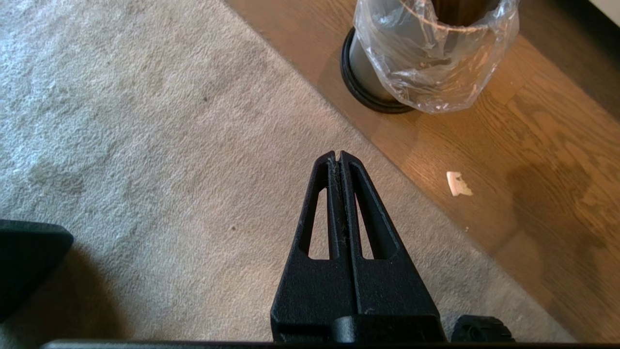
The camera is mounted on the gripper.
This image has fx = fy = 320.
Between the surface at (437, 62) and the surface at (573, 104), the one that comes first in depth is the surface at (437, 62).
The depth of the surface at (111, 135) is 26.2 in.
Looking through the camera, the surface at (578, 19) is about 28.0 in away.
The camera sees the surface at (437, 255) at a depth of 26.0 in.
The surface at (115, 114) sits 26.3 in from the camera.
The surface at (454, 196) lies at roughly 26.5 in from the camera.
